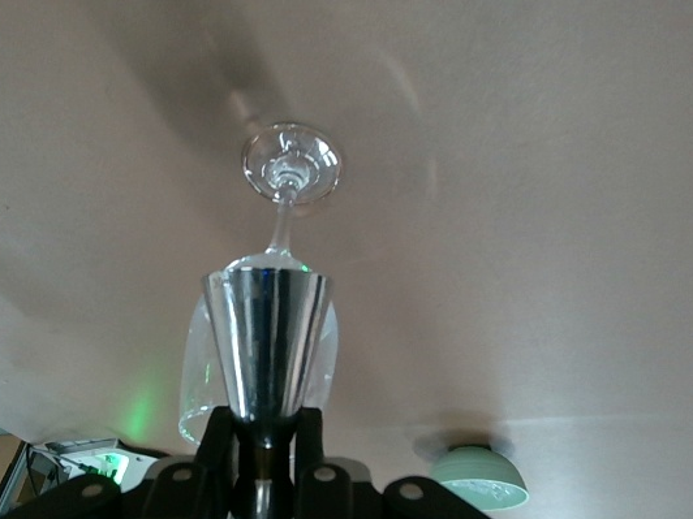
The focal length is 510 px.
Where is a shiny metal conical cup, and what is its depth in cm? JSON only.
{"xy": [265, 311], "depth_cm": 14.0}
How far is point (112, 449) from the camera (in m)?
0.804
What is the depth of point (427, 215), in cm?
37.5
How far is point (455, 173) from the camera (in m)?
0.343
